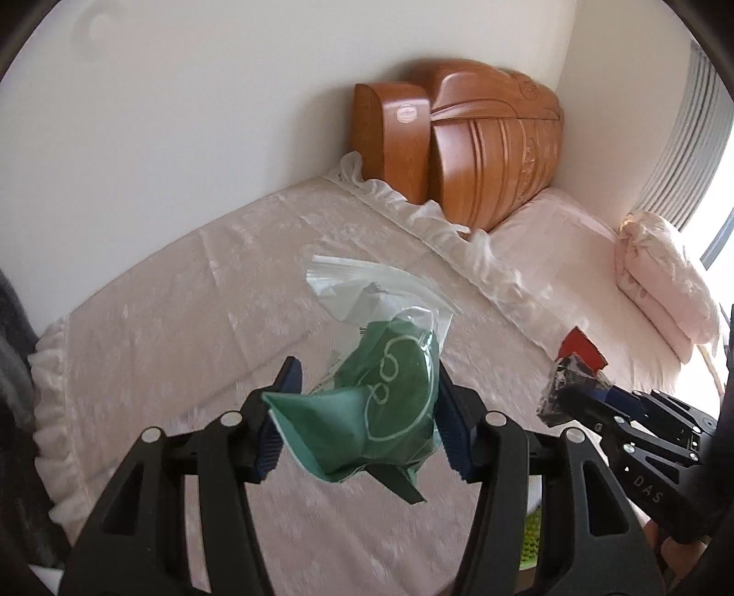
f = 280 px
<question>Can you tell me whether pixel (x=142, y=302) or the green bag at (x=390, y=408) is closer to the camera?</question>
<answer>the green bag at (x=390, y=408)</answer>
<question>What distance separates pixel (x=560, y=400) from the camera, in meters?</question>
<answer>0.139 meters</answer>
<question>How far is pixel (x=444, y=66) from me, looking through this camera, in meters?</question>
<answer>0.429 meters</answer>
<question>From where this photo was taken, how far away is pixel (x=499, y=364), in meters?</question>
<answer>0.298 meters</answer>
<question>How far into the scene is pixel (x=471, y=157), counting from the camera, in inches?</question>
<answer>23.3 inches</answer>
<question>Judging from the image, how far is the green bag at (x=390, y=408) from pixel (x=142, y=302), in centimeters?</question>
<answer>39.6 centimeters</answer>
